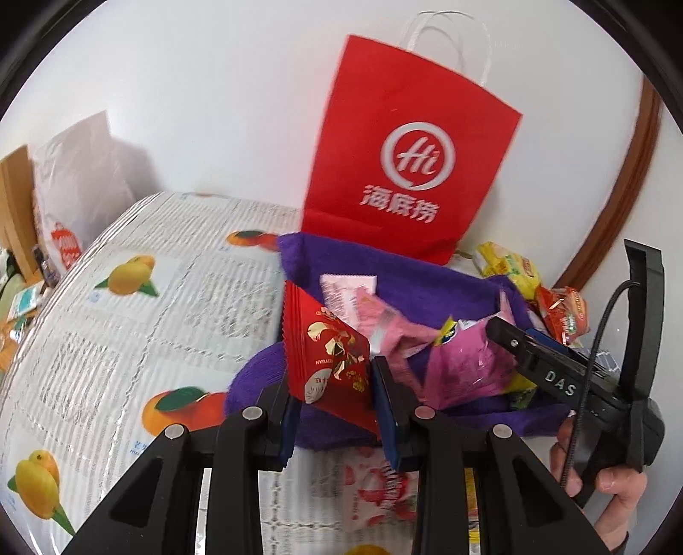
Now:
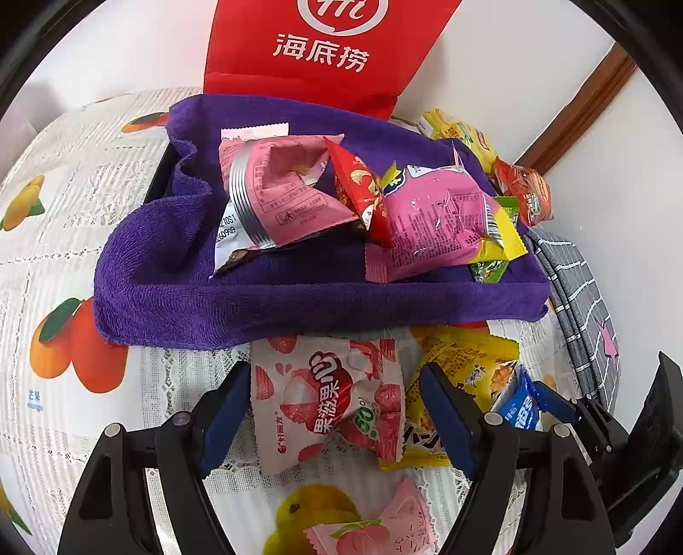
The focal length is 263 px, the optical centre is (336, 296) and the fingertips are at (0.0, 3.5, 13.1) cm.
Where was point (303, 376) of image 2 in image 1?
[375, 473]
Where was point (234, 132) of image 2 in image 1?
[332, 278]
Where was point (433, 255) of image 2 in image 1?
[475, 388]
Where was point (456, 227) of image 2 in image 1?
[493, 367]
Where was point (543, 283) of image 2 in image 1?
[564, 403]
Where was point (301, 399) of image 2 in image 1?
[372, 487]
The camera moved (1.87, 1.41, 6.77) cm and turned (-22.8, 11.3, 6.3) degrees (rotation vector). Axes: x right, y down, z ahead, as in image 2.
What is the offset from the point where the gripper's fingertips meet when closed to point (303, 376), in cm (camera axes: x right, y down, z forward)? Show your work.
In image 1: (375, 473)
Lens distortion: too large to triangulate
Estimated depth ≈ 11.8 cm
Right of the camera ≈ -1.6 cm
Down from the camera ≈ 3.8 cm
From the fingertips = (right, down, depth) - fingertips = (-1.6, 3.8, 11.8) - (0.0, 3.5, 13.1) = (-1.6, 0.3, -1.3) cm
Between the fingers? yes
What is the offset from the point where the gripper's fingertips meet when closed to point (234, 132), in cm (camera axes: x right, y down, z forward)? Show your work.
In image 1: (332, 278)
Lens distortion: too large to triangulate
Estimated depth ≈ 16.5 cm
Right of the camera ≈ -8.1 cm
Down from the camera ≈ -12.9 cm
From the fingertips = (right, down, depth) - fingertips = (-8.1, -12.9, 16.5) - (0.0, 3.5, 13.1) = (-8.1, -16.4, 3.4) cm
Between the fingers? no
